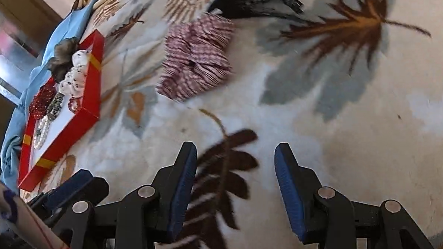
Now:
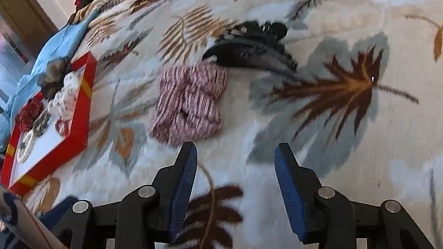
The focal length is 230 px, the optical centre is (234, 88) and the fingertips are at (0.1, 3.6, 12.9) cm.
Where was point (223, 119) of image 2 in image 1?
[231, 66]
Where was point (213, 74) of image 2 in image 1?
[219, 25]
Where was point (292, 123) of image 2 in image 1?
[302, 63]
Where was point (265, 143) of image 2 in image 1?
[276, 83]
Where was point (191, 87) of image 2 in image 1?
[197, 39]
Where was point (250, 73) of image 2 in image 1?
[256, 21]
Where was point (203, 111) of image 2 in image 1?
[210, 61]
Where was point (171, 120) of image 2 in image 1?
[179, 73]
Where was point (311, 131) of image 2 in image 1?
[322, 69]
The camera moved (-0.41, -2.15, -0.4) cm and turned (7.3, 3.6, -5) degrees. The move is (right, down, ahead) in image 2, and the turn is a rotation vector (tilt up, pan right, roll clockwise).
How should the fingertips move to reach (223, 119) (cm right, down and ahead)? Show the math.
Same point in image 1: (231, 66)
Lens distortion: small
Corrected for the turn = (231, 66) rotated by (-7.3, -3.6, 5) degrees = (217, 95)
Shift in y = 95 − 119 = -24 px
Pixels from centre = 95 − 88 = 7 px
Depth = (focal length × move down − pixels from centre × move ahead) / shift = (230 × (-2.15) − 7 × (-0.4)) / (-24) = (-494.5 − (-2.8)) / (-24) = -491.7 / (-24) = 20.5 cm
Right of the camera = (x − centre x) × depth / focal length = (223 − 234) × 20.5 / 230 = -1.0 cm
Down from the camera = (y − centre y) × depth / focal length = (119 − 88) × 20.5 / 230 = 2.8 cm
Offset = (right, down, depth) − fingertips = (-1.0, 2.8, 20.5) − (0.1, 3.6, 12.9) = (-1.1, -0.8, 7.6) cm
Would the fingertips close on that exact spot? no
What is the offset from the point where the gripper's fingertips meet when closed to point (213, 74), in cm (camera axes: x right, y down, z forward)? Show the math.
Same point in image 1: (219, 25)
Lens distortion: too large to triangulate
Depth by eye ≈ 21.7 cm
Right of the camera = (x − centre x) × depth / focal length = (213 − 234) × 21.7 / 230 = -2.0 cm
Down from the camera = (y − centre y) × depth / focal length = (74 − 88) × 21.7 / 230 = -1.3 cm
Offset = (right, down, depth) − fingertips = (-2.0, -1.3, 21.7) − (0.1, 3.6, 12.9) = (-2.1, -4.9, 8.8) cm
Would the fingertips close on that exact spot? no
